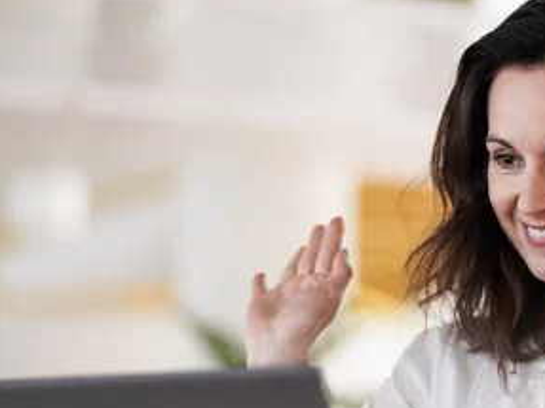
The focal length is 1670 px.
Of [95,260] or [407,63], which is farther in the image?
[95,260]

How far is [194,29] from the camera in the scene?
5.88 m

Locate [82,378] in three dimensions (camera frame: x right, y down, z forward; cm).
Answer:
(-17, 15, 146)

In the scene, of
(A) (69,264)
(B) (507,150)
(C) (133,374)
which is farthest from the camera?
(A) (69,264)

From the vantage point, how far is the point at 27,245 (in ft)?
30.6

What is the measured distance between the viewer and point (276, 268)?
5.98 metres

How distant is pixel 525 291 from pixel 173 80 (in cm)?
378

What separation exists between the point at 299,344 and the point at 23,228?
7.20 metres

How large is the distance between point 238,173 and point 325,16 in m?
0.66

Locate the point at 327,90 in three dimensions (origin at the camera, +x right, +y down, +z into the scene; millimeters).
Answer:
(194, -400, 5866)

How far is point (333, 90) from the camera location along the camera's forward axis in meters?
5.87

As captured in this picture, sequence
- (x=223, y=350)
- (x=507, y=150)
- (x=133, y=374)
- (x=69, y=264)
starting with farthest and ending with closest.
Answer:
(x=69, y=264)
(x=223, y=350)
(x=507, y=150)
(x=133, y=374)

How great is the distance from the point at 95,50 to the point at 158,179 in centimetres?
377

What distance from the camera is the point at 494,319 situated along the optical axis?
216cm

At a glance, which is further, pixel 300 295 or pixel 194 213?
pixel 194 213

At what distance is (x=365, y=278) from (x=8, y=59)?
2077 mm

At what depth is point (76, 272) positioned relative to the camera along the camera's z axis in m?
9.36

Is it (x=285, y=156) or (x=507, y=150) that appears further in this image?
(x=285, y=156)

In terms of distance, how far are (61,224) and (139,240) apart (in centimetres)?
102

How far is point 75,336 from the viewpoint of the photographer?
6.08 m

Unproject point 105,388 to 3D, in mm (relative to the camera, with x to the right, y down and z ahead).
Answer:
(-143, 158, 1440)

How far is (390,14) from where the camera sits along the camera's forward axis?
600cm

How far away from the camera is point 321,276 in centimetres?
206
